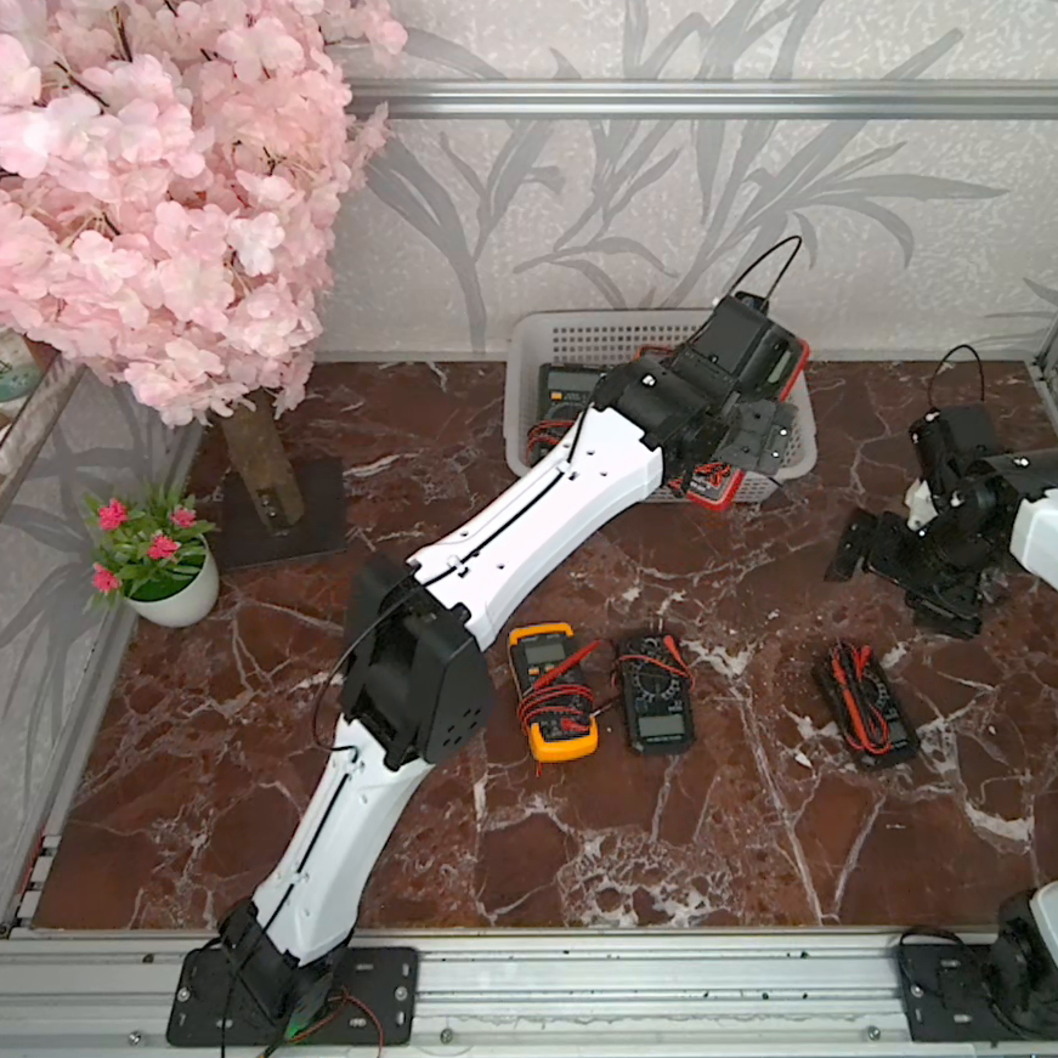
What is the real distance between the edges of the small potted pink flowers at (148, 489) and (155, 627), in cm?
14.6
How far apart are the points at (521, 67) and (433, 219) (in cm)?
22.7
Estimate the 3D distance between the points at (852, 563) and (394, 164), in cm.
67.9
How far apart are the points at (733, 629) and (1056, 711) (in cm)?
33.6
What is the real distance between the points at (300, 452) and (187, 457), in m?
0.16
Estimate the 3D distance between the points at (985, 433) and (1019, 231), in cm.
53.5
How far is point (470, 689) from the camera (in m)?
0.55
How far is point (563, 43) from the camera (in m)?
0.94
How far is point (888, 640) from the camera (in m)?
0.97
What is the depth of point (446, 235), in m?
1.12
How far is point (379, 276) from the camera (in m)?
1.17
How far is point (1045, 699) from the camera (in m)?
0.93
